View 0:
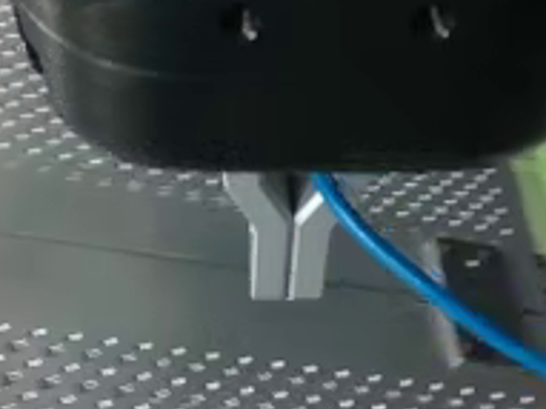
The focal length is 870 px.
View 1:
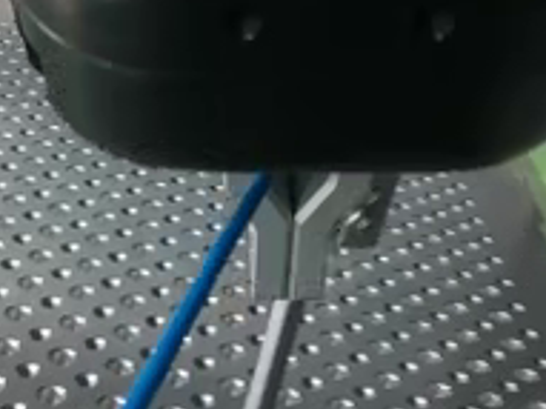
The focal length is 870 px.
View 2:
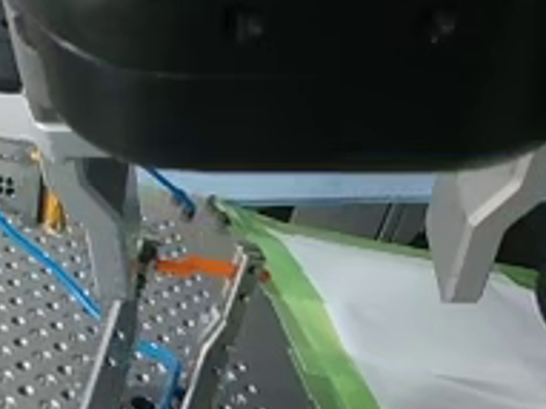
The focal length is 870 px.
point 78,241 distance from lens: 554 mm
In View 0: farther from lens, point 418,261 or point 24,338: Point 418,261
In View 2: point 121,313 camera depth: 179 mm
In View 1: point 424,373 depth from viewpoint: 339 mm
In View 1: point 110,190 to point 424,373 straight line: 169 mm
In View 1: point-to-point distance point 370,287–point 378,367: 58 mm
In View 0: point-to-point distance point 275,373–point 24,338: 145 mm
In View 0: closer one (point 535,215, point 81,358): Point 81,358
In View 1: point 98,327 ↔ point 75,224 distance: 75 mm
